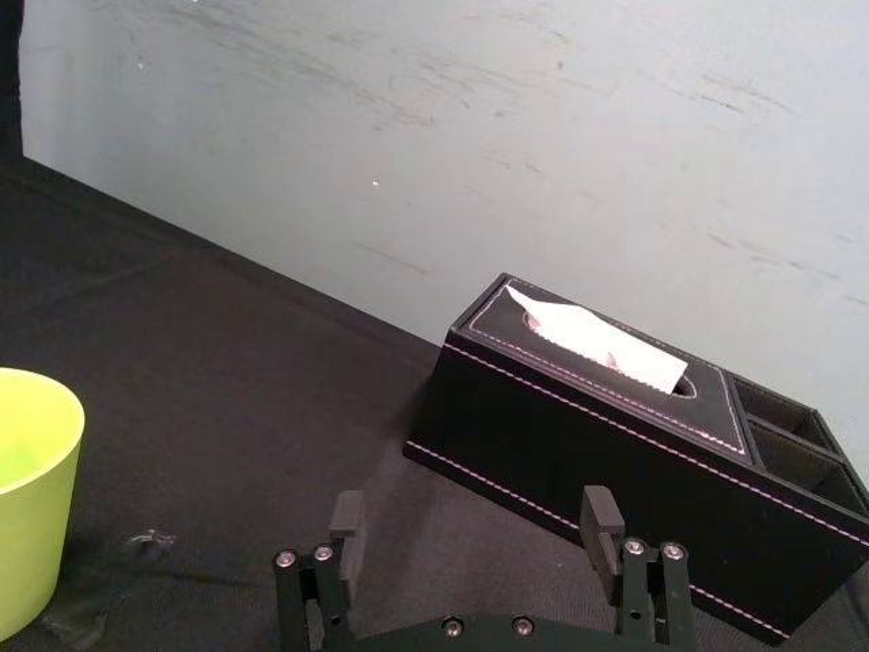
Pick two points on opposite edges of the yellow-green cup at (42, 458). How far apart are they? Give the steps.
Actual size ≈ 8.9 cm
Edges: (42, 375), (42, 610)
Size in the image = 610 - 375 = 235 px
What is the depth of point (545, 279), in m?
0.69
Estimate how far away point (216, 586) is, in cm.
23.0
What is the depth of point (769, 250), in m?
0.60
